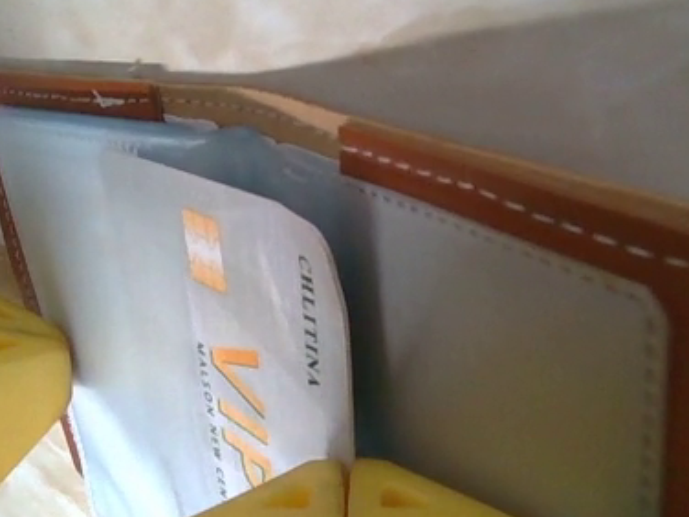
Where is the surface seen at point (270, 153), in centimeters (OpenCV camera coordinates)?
(-1.0, -1.4, 9.7)

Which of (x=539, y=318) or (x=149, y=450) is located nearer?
(x=539, y=318)

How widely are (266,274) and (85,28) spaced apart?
0.06 m

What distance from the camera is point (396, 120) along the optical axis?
0.301ft

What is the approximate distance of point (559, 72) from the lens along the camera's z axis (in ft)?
0.25

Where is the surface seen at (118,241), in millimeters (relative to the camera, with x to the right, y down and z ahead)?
(-37, -3, 118)

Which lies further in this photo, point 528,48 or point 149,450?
point 149,450

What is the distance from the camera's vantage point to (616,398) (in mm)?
76

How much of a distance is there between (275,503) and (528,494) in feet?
0.10

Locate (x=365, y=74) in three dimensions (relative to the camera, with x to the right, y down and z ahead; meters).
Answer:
(0.003, -0.024, 0.092)

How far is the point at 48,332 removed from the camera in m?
0.14

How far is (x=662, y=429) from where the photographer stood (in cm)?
7.4

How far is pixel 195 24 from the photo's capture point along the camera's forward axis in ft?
0.34

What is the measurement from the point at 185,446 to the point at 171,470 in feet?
0.03

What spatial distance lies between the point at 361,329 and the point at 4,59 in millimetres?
93

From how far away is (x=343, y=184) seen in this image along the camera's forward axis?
0.09 meters

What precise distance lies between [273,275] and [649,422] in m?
0.05

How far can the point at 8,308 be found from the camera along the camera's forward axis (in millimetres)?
144

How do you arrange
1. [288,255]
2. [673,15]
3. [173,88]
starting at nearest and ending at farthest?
[673,15]
[288,255]
[173,88]

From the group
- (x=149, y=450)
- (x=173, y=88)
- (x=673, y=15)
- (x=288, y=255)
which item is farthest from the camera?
(x=149, y=450)

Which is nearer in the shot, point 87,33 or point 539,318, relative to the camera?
point 539,318

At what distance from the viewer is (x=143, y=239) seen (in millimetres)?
112
